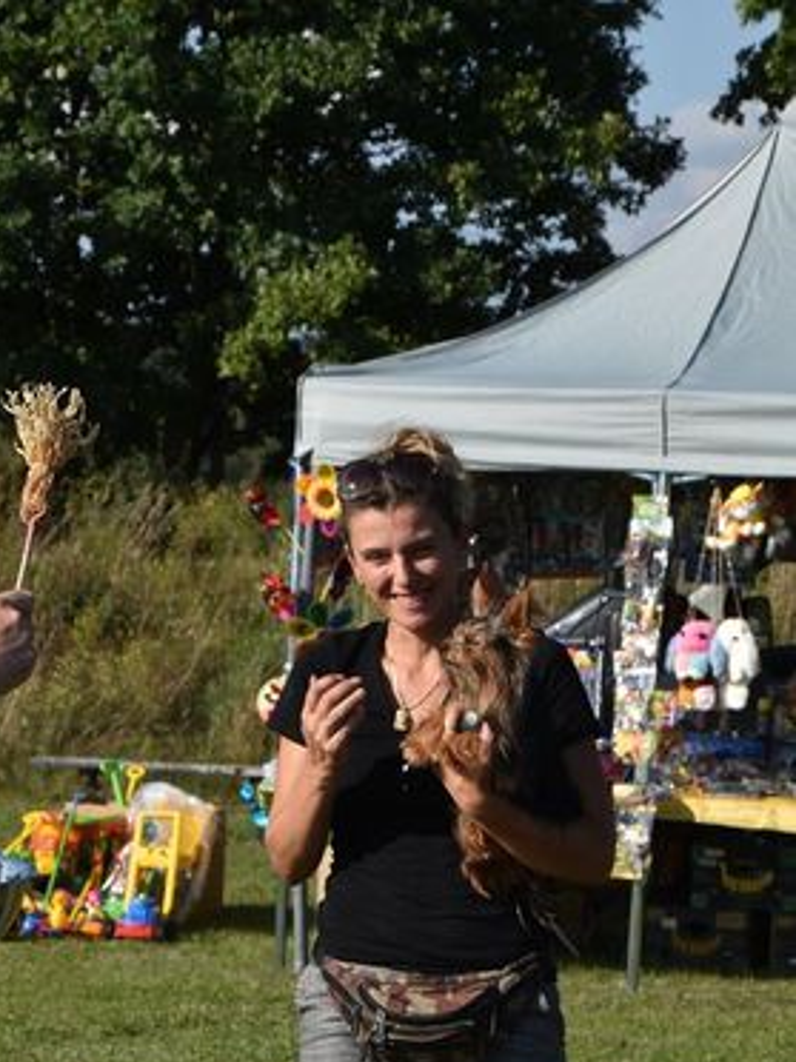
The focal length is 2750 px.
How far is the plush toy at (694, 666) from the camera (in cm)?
1063.3
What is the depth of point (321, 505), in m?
9.992
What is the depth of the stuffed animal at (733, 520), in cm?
1053.1
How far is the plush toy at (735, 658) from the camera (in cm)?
1056.2
